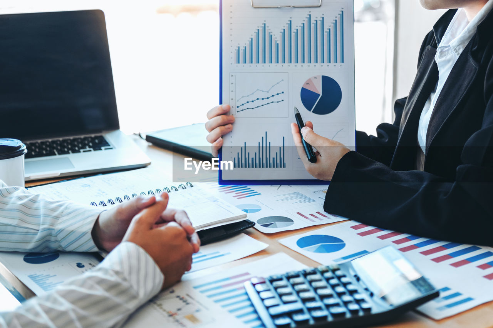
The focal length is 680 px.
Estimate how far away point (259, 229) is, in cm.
83.6
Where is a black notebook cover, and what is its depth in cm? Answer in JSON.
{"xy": [183, 140], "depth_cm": 116.1}
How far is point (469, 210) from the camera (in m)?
0.813
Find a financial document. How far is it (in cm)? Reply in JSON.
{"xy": [277, 204], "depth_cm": 91.2}
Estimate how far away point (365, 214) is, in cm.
85.0
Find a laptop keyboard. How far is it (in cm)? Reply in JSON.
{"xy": [66, 146], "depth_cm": 112.3}
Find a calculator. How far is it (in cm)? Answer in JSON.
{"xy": [342, 292], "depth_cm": 67.0}
